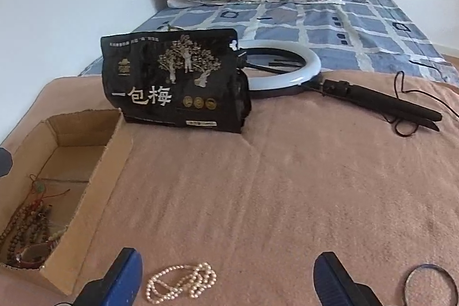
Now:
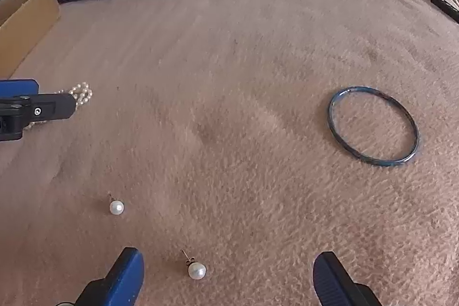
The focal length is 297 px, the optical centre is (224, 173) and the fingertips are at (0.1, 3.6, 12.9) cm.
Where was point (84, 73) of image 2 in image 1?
[195, 243]
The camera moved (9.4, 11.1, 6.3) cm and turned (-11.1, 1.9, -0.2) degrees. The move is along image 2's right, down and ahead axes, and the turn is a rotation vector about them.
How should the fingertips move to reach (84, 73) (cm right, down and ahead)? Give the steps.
In image 1: (195, 243)
Lens distortion: too large to triangulate
Estimated depth ~ 25.0 cm
Right of the camera ~ -13.5 cm
Down from the camera ~ -9.6 cm
Offset = (right, down, depth) - fingertips = (-13.5, -9.6, 25.0) - (0.1, 3.6, 12.9) = (-13.6, -13.2, 12.1) cm
Is that point where the fingertips would close? no
